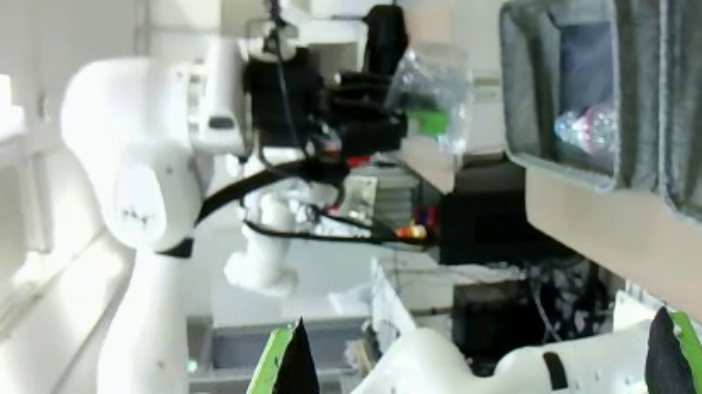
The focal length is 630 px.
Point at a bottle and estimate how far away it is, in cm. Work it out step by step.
Pixel: (588, 129)
Edge pixels: (584, 110), (588, 152)
Apparent size = sqrt((588 - 584)^2 + (152 - 110)^2) = 42 px
Real size: about 4.8 cm
Distance = focal length * real size / apparent size = 630 * 4.8 / 42 = 72.0 cm
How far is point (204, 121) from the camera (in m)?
0.493
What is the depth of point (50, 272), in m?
2.914
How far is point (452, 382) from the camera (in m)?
0.737
